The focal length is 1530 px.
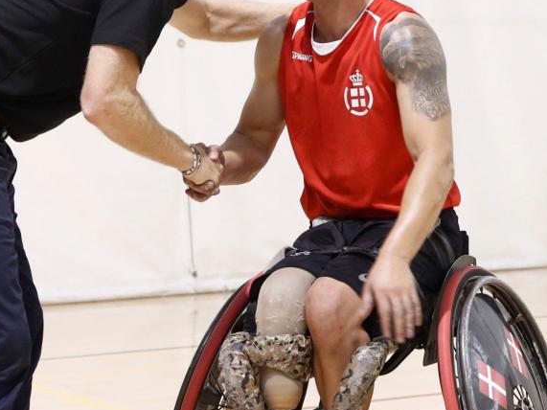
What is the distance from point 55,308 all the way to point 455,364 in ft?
15.8

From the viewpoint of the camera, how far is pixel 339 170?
2.94 m

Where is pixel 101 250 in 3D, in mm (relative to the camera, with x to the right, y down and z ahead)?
(-830, 219, 7352)

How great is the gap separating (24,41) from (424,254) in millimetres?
829

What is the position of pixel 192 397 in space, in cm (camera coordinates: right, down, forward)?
(-15, 35, 280)

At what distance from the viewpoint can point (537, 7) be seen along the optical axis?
8269 mm

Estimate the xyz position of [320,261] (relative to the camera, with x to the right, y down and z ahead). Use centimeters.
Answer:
(9, 10, 283)

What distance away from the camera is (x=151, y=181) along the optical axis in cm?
742

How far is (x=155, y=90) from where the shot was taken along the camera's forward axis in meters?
7.37

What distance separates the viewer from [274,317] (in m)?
2.71

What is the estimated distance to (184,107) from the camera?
24.4 ft

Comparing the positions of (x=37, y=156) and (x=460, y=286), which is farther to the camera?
(x=37, y=156)

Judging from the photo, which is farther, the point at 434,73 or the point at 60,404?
the point at 60,404

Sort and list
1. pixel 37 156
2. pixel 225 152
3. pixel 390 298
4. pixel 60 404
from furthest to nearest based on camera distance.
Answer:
pixel 37 156, pixel 60 404, pixel 225 152, pixel 390 298

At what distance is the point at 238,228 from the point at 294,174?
0.41m

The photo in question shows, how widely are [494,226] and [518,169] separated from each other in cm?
34

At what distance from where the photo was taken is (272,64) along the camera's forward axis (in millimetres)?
3126

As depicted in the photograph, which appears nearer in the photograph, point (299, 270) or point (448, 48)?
point (299, 270)

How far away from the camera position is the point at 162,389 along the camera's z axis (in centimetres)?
496

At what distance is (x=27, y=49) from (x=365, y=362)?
83cm

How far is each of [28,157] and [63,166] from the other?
17cm

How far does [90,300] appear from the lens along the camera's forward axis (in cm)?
735

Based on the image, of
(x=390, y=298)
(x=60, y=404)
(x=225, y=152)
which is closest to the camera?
(x=390, y=298)
